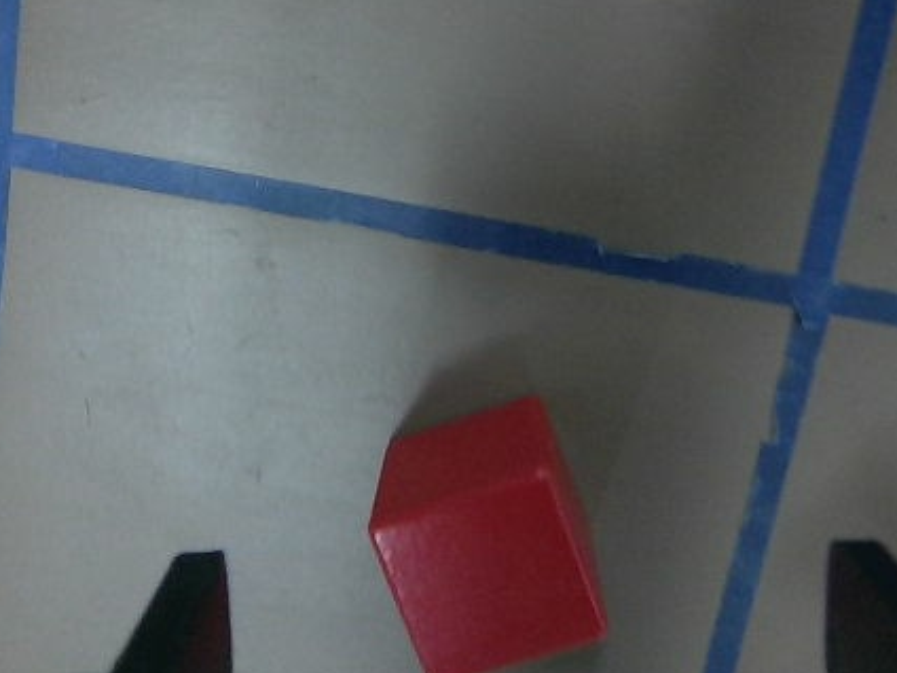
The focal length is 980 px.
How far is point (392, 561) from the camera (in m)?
0.24
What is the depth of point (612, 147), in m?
0.27
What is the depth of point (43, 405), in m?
0.29
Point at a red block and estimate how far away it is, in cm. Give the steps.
Location: (477, 528)
Edges: (446, 425), (520, 661)
Size in the image = √((520 - 446)² + (661 - 425)²) = 247 px
True size ≈ 6.4 cm
Depth = focal length × true size / size in the image = 980 × 6.4 / 247 = 25.4 cm
